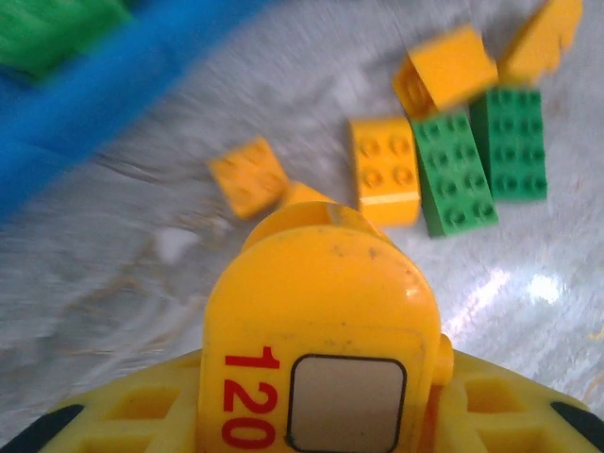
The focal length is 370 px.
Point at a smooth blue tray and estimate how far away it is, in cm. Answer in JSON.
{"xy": [55, 123], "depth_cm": 14.7}
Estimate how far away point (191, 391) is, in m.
0.07
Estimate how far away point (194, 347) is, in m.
0.20
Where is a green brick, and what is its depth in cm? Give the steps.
Location: (458, 205)
Edges: (435, 117), (464, 230)
Size in pixels = √((464 − 435)² + (230 − 117)²) = 117 px
True size ≈ 6.2 cm
Depth = focal length × true size / size in pixels = 370 × 6.2 / 117 = 19.6 cm
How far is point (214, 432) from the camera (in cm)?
6.4
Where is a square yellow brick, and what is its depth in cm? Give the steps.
Location: (250, 176)
Edges: (234, 148), (266, 208)
Size in pixels = √((266 − 234)² + (208 − 148)²) = 68 px
True size ≈ 3.5 cm
Depth = focal length × true size / size in pixels = 370 × 3.5 / 68 = 19.0 cm
